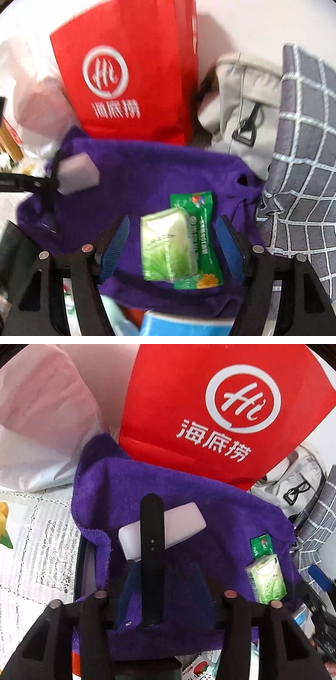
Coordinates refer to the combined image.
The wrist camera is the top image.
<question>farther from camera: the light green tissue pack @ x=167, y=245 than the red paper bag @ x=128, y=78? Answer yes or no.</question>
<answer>No</answer>
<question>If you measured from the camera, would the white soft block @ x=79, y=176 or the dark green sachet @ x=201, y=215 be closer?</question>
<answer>The nearer one is the dark green sachet.</answer>
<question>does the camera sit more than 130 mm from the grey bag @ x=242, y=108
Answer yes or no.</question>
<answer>Yes</answer>
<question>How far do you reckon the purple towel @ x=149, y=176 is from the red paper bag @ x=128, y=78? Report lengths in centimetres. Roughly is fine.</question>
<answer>Roughly 15 cm.</answer>
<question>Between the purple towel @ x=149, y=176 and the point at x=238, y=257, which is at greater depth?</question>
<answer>My answer is the purple towel @ x=149, y=176.</answer>
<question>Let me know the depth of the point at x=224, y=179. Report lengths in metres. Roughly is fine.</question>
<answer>I'd estimate 0.20 m.</answer>
